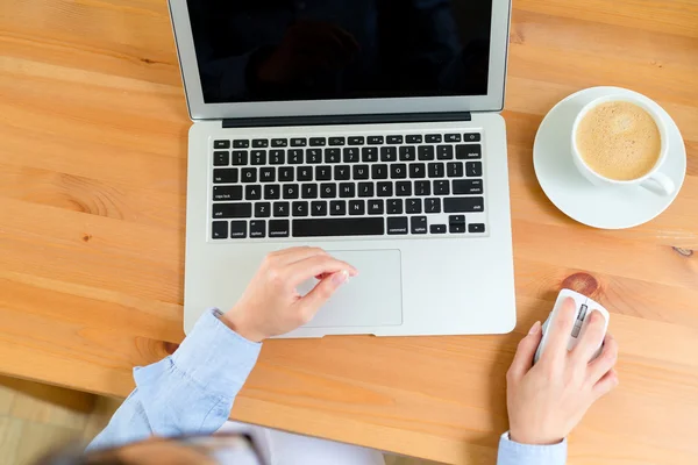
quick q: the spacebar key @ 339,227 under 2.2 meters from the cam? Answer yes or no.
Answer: yes
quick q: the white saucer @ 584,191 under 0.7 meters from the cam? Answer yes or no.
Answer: no
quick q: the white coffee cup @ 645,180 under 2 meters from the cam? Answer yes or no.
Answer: yes
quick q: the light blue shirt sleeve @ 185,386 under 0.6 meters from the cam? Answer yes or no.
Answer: no
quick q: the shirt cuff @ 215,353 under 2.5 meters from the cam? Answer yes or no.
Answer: yes
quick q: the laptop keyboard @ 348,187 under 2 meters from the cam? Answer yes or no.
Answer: yes
